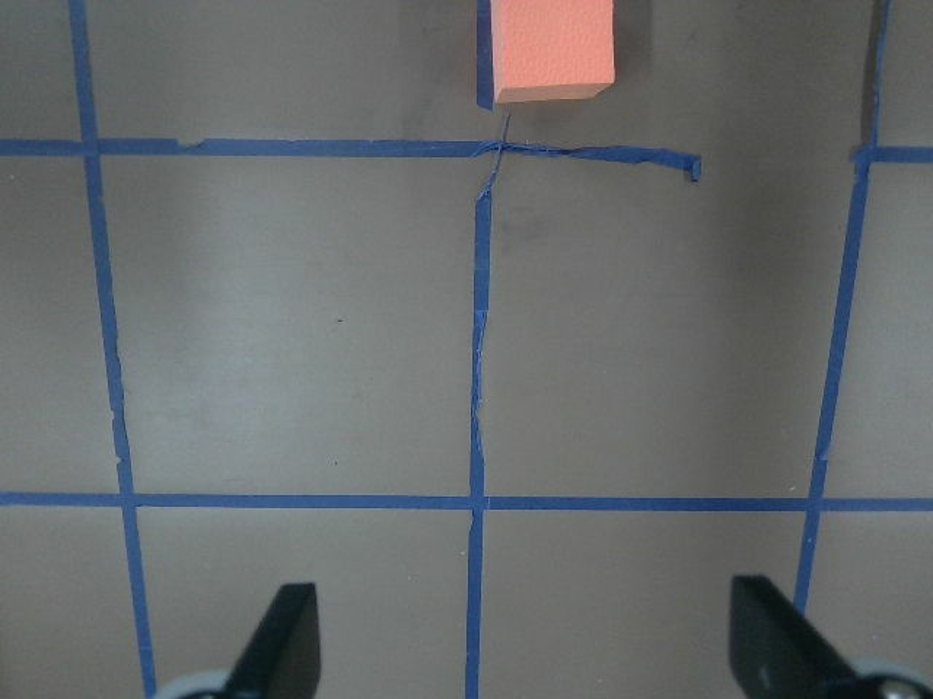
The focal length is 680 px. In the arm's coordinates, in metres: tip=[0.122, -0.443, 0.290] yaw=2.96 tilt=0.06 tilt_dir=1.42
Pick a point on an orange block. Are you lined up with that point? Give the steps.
Orange block: pixel (551, 44)
Going straight down, the gripper lands at: (487, 360)
Gap right in the picture ≈ 0.034 m
Gap up in the picture ≈ 0.179 m
Picture right, in the arm's axes = (cos(yaw), sin(yaw)) = (cos(2.96), sin(2.96)) = (-0.984, 0.181)
Picture up, in the arm's axes = (-sin(yaw), cos(yaw)) = (-0.181, -0.984)
Move = gap right · picture right + gap up · picture up = 0.034 · (-0.984, 0.181) + 0.179 · (-0.181, -0.984) = (-0.066, -0.170) m
Goal = tip + move = (0.122, -0.443) + (-0.066, -0.170) = (0.056, -0.613) m
Distance to move = √((-0.066)² + (-0.170)²) = 0.182 m
Lined up (within 0.02 m)? 0.182 ≥ 0.02, so no
